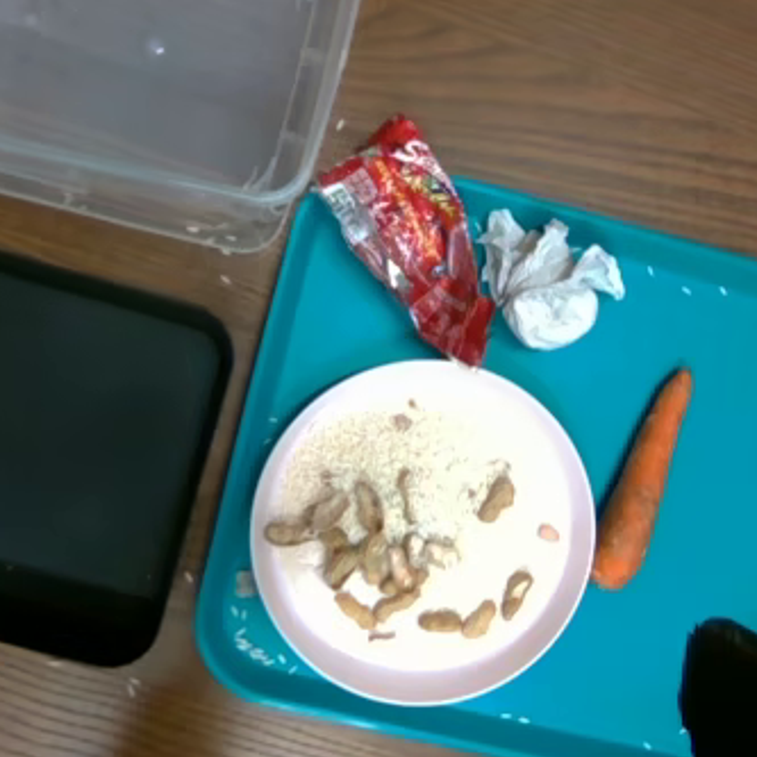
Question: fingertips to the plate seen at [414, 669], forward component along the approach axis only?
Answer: Along the tool axis, the plate seen at [414, 669] sits beyond the tool tip by 22.6 centimeters.

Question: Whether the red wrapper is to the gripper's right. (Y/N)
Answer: Y

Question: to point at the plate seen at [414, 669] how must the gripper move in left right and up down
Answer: The gripper is lined up with the plate seen at [414, 669] once it moves 4.4 centimeters right and 24.7 centimeters down.

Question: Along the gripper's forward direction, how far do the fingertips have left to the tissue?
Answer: Along the gripper's pointing direction, the tissue lies ahead of the fingertips by 30.3 centimeters.

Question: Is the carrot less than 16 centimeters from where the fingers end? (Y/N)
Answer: N

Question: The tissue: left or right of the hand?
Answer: Aligning the TCP with the tissue requires a shift to the right.

